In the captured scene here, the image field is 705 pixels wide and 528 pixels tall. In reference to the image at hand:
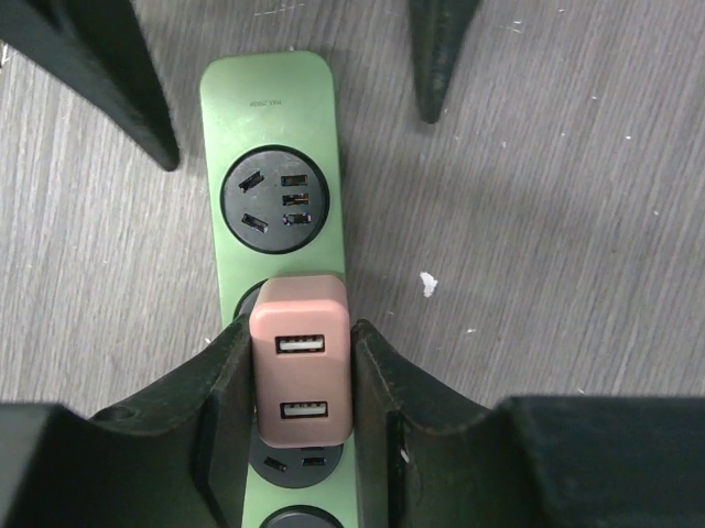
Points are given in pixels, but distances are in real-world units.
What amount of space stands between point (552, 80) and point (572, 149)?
1.09 inches

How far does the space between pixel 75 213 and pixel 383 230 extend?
0.128m

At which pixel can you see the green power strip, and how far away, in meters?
(267, 110), 0.155 meters

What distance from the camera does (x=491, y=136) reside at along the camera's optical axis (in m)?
0.195

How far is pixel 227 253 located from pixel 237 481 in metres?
0.075

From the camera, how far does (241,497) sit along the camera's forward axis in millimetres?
115

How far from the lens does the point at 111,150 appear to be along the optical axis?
0.186 m

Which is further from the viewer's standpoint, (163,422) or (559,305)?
(559,305)

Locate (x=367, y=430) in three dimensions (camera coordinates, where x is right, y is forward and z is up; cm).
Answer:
(0.3, 10.6, -3.7)

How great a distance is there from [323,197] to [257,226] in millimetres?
24

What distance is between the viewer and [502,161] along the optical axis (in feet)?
0.643

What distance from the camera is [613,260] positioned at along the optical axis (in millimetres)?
204

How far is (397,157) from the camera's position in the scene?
7.62 inches

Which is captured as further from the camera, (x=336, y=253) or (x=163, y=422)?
(x=336, y=253)

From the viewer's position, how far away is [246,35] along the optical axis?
7.23 inches

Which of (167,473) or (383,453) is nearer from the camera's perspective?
(167,473)

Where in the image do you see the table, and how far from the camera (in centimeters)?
(566, 220), 20.1 centimeters

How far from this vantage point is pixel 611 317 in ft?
0.681

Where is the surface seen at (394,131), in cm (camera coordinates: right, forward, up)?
(1.6, 19.2, 5.3)
